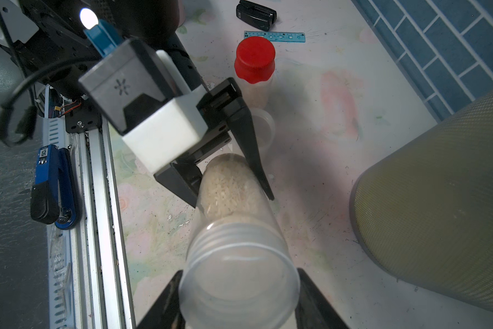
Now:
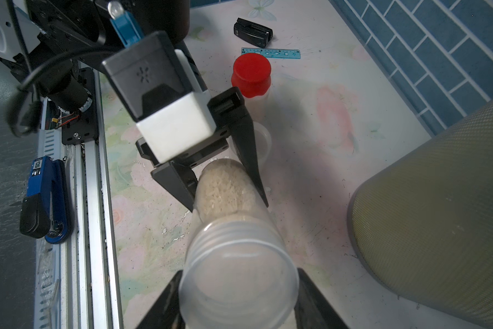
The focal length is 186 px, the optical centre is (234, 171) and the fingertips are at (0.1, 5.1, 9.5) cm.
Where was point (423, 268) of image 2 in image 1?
[423, 252]
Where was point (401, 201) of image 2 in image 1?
[404, 186]
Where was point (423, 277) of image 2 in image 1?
[422, 260]
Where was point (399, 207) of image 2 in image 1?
[401, 192]
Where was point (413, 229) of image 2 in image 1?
[415, 214]
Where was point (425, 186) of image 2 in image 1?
[428, 171]
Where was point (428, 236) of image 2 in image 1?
[430, 220]
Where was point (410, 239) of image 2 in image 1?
[411, 223]
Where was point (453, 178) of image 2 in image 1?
[456, 162]
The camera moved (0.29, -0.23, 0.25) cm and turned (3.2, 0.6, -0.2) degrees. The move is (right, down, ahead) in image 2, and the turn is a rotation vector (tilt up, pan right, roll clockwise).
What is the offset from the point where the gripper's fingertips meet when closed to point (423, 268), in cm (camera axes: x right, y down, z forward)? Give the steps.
In image 1: (423, 252)
Lens distortion: small
With the camera's turn undone = (423, 252) rotated by (-3.2, -0.6, 0.2) degrees = (424, 264)
Disparity in y = 264 - 268 = -4 px, too small to triangulate
Depth by eye: about 21.7 cm
Right of the camera: about 22.1 cm
Down from the camera: about 10.6 cm
Offset = (right, down, depth) - fingertips = (22.1, 10.6, 21.7) - (0.1, 5.1, 9.5) = (22.0, 5.5, 12.2) cm
Between the fingers? no
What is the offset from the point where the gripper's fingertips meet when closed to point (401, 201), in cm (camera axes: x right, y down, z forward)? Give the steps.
In image 1: (404, 186)
Lens distortion: small
With the camera's turn undone = (404, 186) rotated by (-3.2, -0.6, 0.2) degrees = (401, 197)
Disparity in y = 197 - 201 = -4 px, too small to triangulate
Depth by eye: about 23.8 cm
Right of the camera: about 21.4 cm
Down from the camera: about 3.5 cm
Offset = (right, down, depth) - fingertips = (21.4, 3.5, 23.8) - (0.1, 5.1, 9.5) = (21.3, -1.6, 14.3) cm
Between the fingers? no
